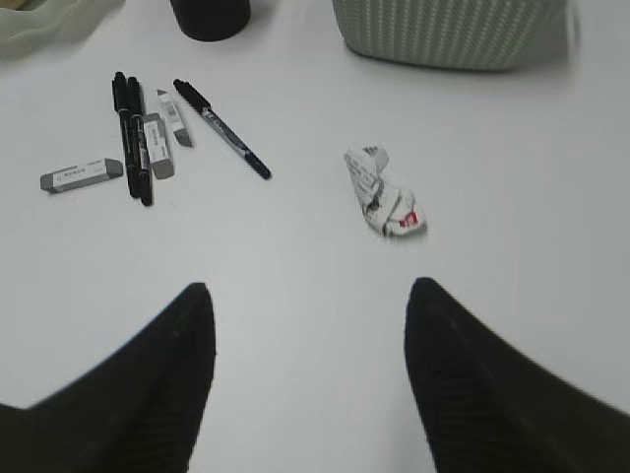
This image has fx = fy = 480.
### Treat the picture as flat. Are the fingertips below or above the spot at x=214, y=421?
above

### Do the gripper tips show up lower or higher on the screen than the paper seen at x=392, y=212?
lower

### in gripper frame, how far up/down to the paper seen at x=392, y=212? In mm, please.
down 77 mm

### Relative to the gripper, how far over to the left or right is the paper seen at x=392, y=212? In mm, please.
right 66 mm

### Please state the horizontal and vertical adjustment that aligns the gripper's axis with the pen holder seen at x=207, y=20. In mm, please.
left 92 mm, up 54 mm

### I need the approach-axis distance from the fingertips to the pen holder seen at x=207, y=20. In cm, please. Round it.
about 40 cm

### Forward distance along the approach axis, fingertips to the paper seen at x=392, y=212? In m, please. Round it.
about 0.24 m

